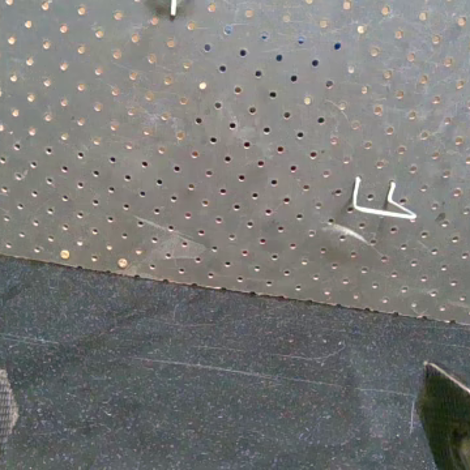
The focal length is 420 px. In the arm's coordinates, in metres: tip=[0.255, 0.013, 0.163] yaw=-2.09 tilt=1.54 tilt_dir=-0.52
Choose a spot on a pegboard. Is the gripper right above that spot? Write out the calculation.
Pegboard: at (103, 136)
Going straight down, the gripper lands: below the picture
Gap right in the picture: about -0.095 m
Gap up in the picture: about 0.255 m
Picture right, in the arm's axes = (cos(yaw), sin(yaw)) = (cos(-2.09), sin(-2.09)) = (-0.496, -0.868)
Picture up, in the arm's axes = (-sin(yaw), cos(yaw)) = (0.868, -0.496)
Move = gap right * picture right + gap up * picture up = -0.095 * (-0.496, -0.868) + 0.255 * (0.868, -0.496) = (0.268, -0.044) m
Target = tip + move = (0.255, 0.013) + (0.268, -0.044) = (0.523, -0.031) m
Distance to move = sqrt(0.268^2 + (-0.044)^2) = 0.272 m
Lined up (within 0.02 m)? 0.272 >= 0.02, so no
